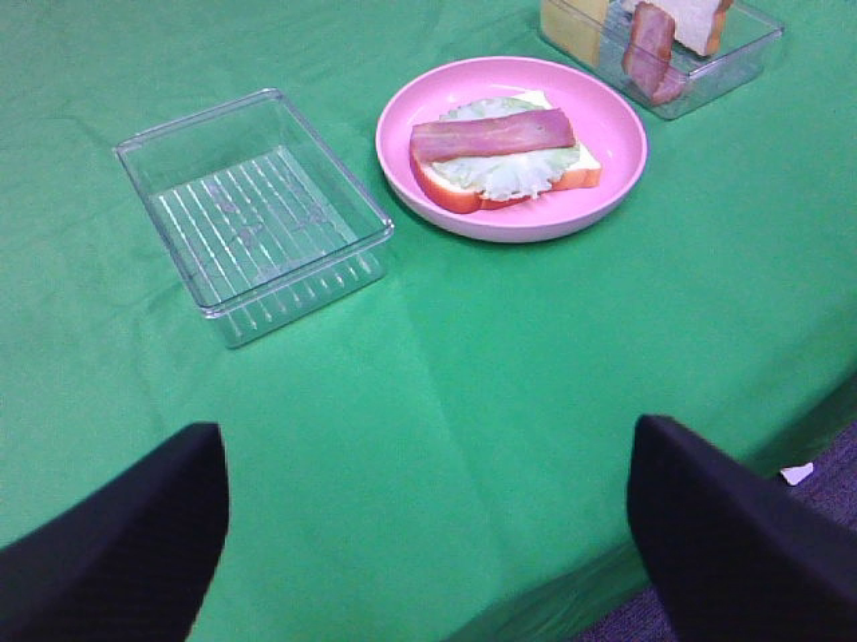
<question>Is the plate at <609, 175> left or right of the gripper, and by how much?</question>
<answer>right 5.9 inches</answer>
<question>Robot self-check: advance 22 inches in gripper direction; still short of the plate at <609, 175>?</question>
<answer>no</answer>
